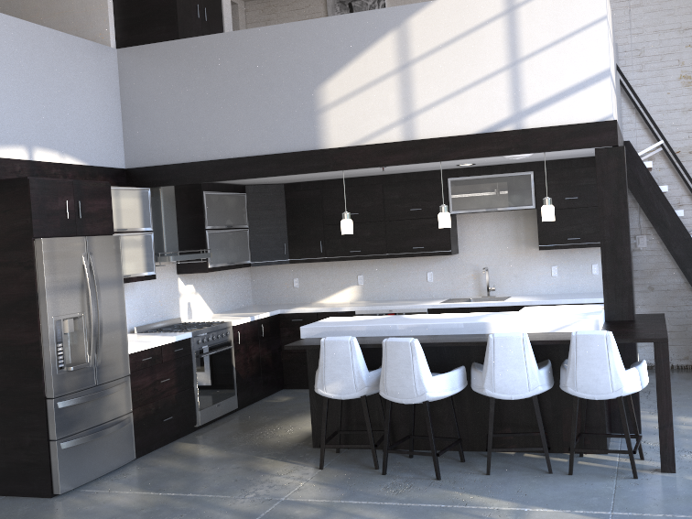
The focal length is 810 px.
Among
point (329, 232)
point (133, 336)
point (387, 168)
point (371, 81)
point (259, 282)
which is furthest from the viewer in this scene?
point (259, 282)

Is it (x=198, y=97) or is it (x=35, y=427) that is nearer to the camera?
(x=35, y=427)

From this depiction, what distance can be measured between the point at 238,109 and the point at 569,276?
12.7ft

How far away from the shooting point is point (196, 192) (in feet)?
26.9

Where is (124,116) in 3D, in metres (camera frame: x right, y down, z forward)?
(-2.03, -1.31, 7.57)

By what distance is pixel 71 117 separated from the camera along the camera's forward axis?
6947mm

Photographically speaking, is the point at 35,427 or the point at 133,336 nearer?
the point at 35,427

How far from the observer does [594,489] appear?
194 inches

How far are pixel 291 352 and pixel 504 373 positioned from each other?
4.01 meters

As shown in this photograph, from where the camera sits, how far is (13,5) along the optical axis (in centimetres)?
792

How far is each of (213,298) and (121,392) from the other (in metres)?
2.76

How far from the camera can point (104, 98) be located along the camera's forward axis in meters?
7.37

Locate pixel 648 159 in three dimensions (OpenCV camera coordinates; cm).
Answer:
(323, -107, 849)

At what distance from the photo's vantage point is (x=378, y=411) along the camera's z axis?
622cm

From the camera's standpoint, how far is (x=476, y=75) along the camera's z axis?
6394 millimetres

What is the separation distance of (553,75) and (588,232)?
2.36 metres

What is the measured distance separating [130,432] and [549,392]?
3.20 metres

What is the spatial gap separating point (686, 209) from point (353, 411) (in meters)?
4.45

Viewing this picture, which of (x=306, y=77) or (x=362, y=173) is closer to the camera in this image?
(x=306, y=77)

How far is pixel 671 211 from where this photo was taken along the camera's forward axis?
7.56 metres

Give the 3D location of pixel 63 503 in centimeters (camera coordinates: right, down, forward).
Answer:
(-187, 162, 551)

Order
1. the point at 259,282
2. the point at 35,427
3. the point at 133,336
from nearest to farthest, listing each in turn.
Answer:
the point at 35,427
the point at 133,336
the point at 259,282

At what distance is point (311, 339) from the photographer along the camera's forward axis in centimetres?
631
